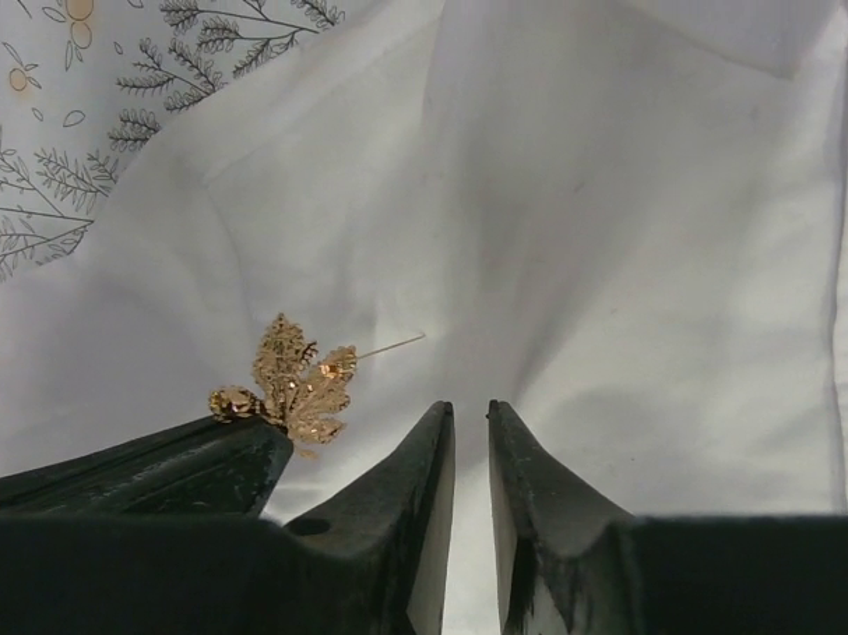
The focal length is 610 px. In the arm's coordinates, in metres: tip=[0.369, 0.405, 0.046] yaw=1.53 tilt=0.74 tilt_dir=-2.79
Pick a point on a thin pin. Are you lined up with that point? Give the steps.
Thin pin: at (403, 342)
Going straight down, the gripper lands at: (510, 380)
Gap right in the image ≈ -0.034 m
Gap up in the image ≈ 0.010 m
Image right, in the arm's axes = (cos(yaw), sin(yaw)) = (cos(1.53), sin(1.53)) = (0.041, 0.999)
Image up, in the arm's axes = (-sin(yaw), cos(yaw)) = (-0.999, 0.041)
Move = gap right × image right + gap up × image up = -0.034 × (0.041, 0.999) + 0.010 × (-0.999, 0.041) = (-0.011, -0.034) m
Target = tip + move = (0.369, 0.405) + (-0.011, -0.034) = (0.358, 0.371) m
Length of the move = √((-0.011)² + (-0.034)²) = 0.036 m
Lined up (within 0.02 m)? 0.036 ≥ 0.02, so no
